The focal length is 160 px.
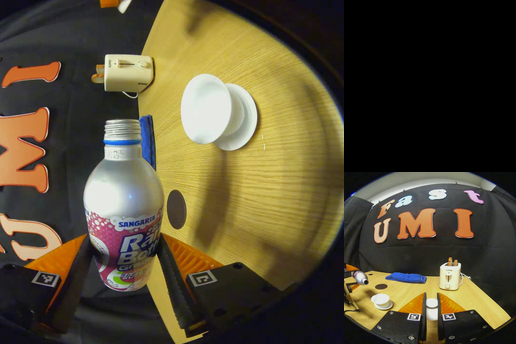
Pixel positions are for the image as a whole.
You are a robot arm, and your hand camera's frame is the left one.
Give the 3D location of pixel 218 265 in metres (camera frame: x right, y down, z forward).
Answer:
(0.038, 0.070, 0.084)

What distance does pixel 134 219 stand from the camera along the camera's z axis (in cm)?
8.5

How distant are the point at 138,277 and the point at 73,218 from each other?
18.12 inches

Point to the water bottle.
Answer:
[123, 200]

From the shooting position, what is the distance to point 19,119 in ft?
1.047

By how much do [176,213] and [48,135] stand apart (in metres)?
0.509

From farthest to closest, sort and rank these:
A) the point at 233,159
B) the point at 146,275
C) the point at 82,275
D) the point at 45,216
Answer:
the point at 45,216, the point at 233,159, the point at 146,275, the point at 82,275

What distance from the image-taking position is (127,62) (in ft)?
1.083

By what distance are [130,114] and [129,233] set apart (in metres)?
0.573

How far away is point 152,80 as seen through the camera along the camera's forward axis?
15.73 inches

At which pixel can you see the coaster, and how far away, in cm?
(176, 209), 32.7 cm

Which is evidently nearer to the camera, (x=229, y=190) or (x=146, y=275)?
(x=146, y=275)

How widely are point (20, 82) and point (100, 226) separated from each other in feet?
2.441

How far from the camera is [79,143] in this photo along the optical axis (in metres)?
0.452

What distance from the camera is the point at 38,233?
0.361m

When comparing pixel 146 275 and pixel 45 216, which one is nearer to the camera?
pixel 146 275

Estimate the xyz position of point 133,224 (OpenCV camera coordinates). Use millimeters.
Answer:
(-21, 36, 86)

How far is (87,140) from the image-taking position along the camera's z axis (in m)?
0.467

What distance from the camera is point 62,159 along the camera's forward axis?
0.421m
